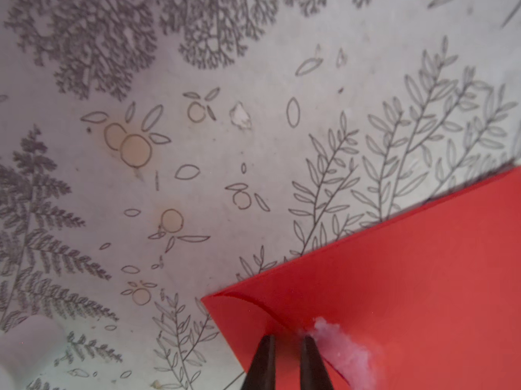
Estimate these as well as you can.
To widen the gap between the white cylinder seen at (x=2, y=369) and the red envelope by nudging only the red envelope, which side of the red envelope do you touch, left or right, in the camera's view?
left

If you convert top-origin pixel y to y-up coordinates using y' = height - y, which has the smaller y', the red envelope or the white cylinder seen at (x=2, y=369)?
the white cylinder

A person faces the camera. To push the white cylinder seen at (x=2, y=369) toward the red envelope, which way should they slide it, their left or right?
left

